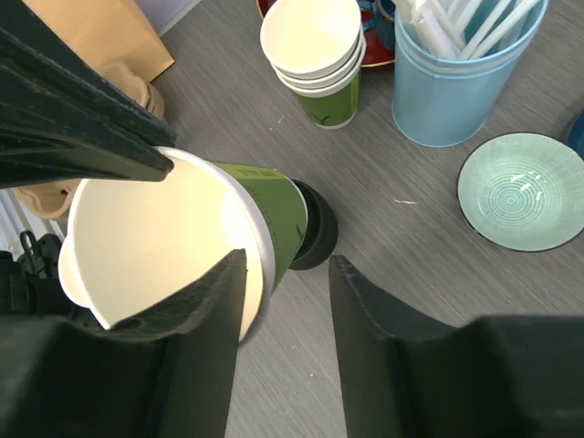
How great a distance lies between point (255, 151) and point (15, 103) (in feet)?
1.244

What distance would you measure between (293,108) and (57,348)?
1.476ft

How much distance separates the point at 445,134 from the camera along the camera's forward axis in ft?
1.221

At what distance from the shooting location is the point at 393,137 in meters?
0.416

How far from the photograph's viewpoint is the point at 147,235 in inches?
6.91

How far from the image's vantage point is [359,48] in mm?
310

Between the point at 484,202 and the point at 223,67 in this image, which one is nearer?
the point at 484,202

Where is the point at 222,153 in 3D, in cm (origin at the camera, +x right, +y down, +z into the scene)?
(-9.3, -8.5, 46.8)

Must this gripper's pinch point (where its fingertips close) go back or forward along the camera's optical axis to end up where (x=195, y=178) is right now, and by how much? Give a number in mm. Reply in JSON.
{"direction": "forward", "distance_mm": 21}

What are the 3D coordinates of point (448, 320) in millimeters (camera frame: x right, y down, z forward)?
(158, 104, 363)

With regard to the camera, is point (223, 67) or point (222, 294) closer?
point (222, 294)

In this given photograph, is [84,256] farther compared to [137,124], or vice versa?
[84,256]

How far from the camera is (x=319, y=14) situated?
0.314 m

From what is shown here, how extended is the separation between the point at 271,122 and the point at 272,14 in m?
0.150

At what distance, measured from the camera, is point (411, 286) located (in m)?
0.378

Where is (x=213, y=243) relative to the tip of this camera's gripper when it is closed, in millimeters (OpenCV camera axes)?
(-41, -5, 46)

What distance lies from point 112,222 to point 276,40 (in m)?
0.237

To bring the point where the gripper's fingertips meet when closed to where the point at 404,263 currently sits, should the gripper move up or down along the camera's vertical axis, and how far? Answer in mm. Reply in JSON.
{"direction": "down", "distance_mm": 30}

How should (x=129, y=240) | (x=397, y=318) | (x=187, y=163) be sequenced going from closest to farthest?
(x=397, y=318) → (x=187, y=163) → (x=129, y=240)

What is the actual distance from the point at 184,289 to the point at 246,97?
0.420 meters

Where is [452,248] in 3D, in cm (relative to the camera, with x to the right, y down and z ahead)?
(16.8, 3.2, 37.6)

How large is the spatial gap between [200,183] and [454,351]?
152mm

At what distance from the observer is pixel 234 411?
396mm

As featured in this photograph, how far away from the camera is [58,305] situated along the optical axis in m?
0.430

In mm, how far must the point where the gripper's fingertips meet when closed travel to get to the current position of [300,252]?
196

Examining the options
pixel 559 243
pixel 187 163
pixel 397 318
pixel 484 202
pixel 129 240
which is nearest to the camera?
pixel 397 318

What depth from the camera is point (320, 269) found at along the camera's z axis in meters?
0.406
